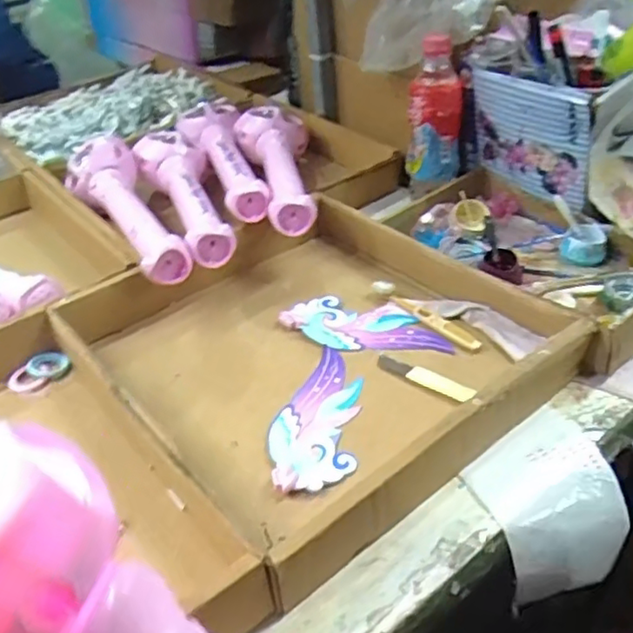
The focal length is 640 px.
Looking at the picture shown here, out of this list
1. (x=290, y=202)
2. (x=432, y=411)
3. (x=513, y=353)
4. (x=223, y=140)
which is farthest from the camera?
(x=223, y=140)

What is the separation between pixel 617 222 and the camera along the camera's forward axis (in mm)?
682

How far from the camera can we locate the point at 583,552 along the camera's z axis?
0.483 m

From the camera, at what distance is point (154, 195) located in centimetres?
86.8

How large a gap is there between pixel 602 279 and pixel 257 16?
75.6 cm

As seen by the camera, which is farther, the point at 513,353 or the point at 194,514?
the point at 513,353

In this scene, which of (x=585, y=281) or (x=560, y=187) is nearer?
(x=585, y=281)

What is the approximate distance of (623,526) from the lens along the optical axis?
0.496 meters

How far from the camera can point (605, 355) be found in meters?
0.559

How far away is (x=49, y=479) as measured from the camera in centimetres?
20.7

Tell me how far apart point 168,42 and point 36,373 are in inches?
32.07

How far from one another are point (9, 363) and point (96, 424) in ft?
0.403

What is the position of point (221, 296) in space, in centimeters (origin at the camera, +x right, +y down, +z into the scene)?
(-10.5, -2.3, 70.5)

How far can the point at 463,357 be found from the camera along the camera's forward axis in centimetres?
59.7

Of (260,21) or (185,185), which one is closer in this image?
(185,185)

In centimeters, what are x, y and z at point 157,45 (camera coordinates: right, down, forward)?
(-30.4, -51.9, 122.2)

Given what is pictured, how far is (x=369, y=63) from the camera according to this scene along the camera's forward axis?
2.651 ft

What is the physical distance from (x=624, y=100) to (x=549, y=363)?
1.057ft

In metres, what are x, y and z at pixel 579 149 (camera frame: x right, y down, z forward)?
(0.282, -0.179, 0.685)

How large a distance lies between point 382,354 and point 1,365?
36.2 cm

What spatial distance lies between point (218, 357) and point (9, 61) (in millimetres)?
1842

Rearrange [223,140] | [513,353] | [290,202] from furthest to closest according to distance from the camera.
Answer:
[223,140] > [290,202] > [513,353]

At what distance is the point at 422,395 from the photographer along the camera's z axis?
22.09 inches
